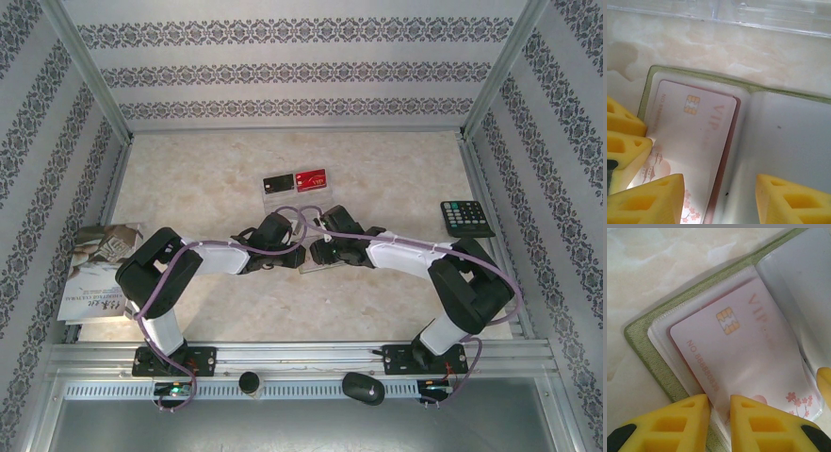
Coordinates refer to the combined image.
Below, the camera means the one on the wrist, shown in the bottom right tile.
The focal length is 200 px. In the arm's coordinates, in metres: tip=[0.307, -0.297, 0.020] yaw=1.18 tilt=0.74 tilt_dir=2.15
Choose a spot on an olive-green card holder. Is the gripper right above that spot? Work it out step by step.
Olive-green card holder: at (640, 341)
Spot straight below the gripper: (717, 404)
Gap right in the image ≈ -0.035 m
Gap up in the image ≈ 0.029 m
Image right, in the arm's axes = (cos(yaw), sin(yaw)) = (cos(1.18), sin(1.18)) = (0.381, 0.925)
Image up, in the arm's axes = (-sin(yaw), cos(yaw)) = (-0.925, 0.381)
Move = gap right × image right + gap up × image up = -0.035 × (0.381, 0.925) + 0.029 × (-0.925, 0.381) = (-0.040, -0.021) m
Goal = tip + move = (0.307, -0.297) + (-0.040, -0.021) = (0.267, -0.318) m
Distance to move = √((-0.040)² + (-0.021)²) = 0.045 m
Lined up (within 0.02 m)? 0.045 ≥ 0.02, so no
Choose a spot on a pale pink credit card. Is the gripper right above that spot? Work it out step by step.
Pale pink credit card: at (745, 346)
Spot straight below the gripper: (717, 404)
Gap right in the image ≈ 0.013 m
Gap up in the image ≈ 0.028 m
Image right, in the arm's axes = (cos(yaw), sin(yaw)) = (cos(1.18), sin(1.18)) = (0.381, 0.925)
Image up, in the arm's axes = (-sin(yaw), cos(yaw)) = (-0.925, 0.381)
Move = gap right × image right + gap up × image up = 0.013 × (0.381, 0.925) + 0.028 × (-0.925, 0.381) = (-0.021, 0.023) m
Goal = tip + move = (0.307, -0.297) + (-0.021, 0.023) = (0.286, -0.274) m
Distance to move = √((-0.021)² + 0.023²) = 0.031 m
Lined up (within 0.02 m)? 0.031 ≥ 0.02, so no
